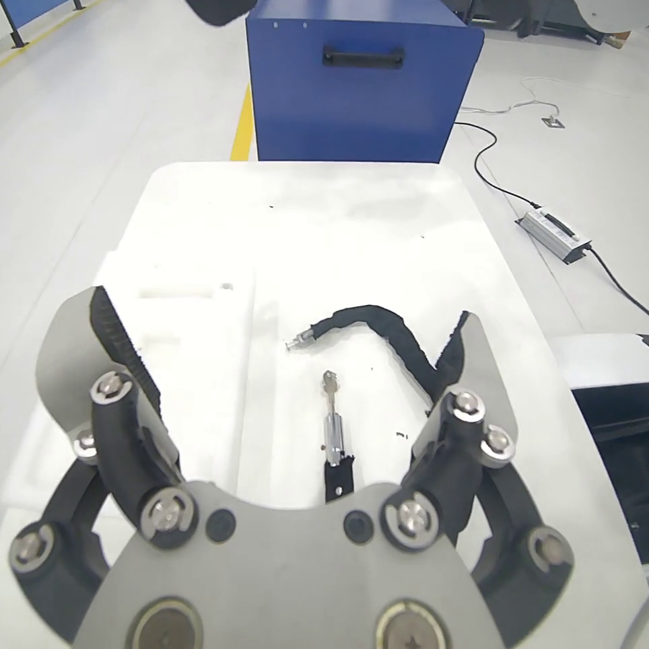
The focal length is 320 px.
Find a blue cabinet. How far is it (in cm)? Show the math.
Pixel: (352, 73)
Edges: (248, 63), (474, 66)
Size in pixels = sqrt((474 - 248)^2 + (66 - 63)^2) = 226 px
Physical size ≈ 40.2 cm
Distance = focal length * physical size / size in pixels = 320 * 40.2 / 226 = 56.9 cm
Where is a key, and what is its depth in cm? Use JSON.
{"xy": [329, 388], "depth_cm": 36.1}
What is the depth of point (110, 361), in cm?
8.2
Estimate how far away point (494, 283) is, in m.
0.457
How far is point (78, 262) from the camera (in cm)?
126.3
